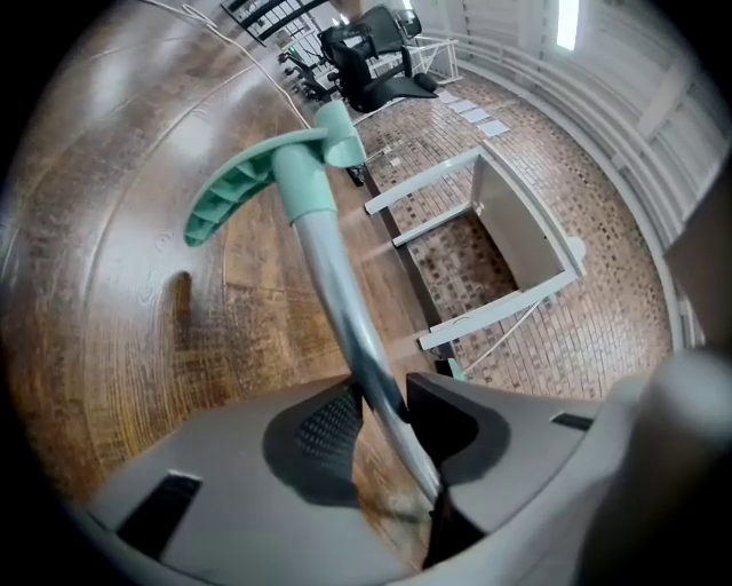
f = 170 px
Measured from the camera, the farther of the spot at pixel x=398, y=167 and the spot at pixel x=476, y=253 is the spot at pixel x=398, y=167.
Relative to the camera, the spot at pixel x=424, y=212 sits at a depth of 130.4cm.
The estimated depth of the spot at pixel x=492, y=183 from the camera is 71.7cm.
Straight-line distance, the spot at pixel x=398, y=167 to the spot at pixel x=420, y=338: 156.4cm.
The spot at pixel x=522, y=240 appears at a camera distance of 71.3cm.
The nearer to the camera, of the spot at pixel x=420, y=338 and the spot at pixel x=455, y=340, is the spot at pixel x=420, y=338.
